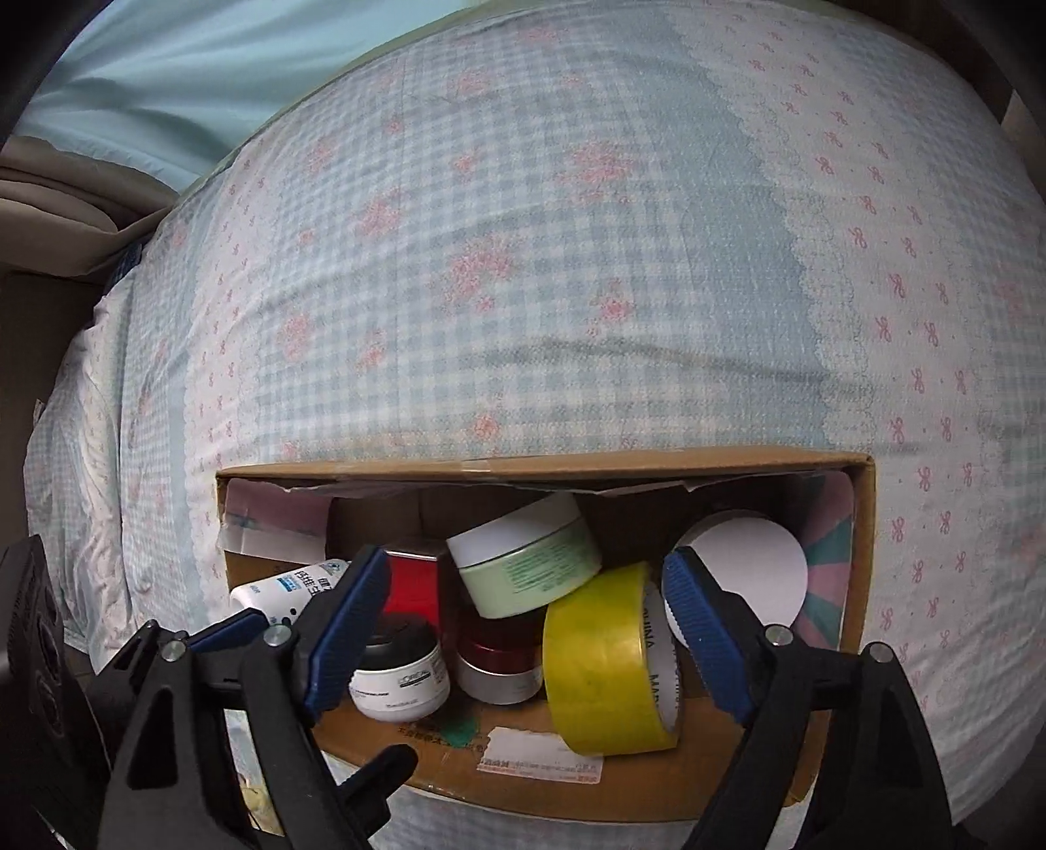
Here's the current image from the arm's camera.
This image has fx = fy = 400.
Pretend the robot grabs the yellow tape roll and brings it to the white bottle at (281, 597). Does the gripper carry it left or right in the frame?
A. left
B. right
A

Assess: is the green-white jar narrow enough for a finger spread of 3 cm?
A. No
B. Yes
A

Pretend the robot grabs the green-white jar and brings it to the white round lid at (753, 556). Does the gripper carry it left or right in the frame?
A. left
B. right
B

